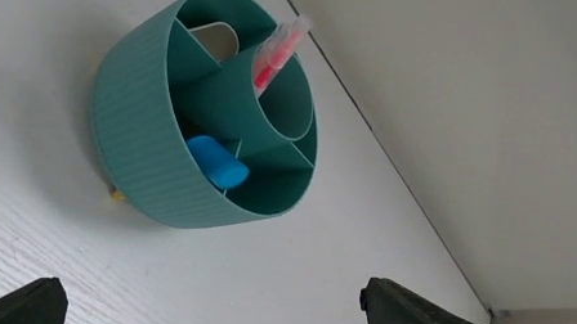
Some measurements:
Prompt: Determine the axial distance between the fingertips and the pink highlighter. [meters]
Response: 0.158

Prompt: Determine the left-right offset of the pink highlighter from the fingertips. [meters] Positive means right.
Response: 0.029

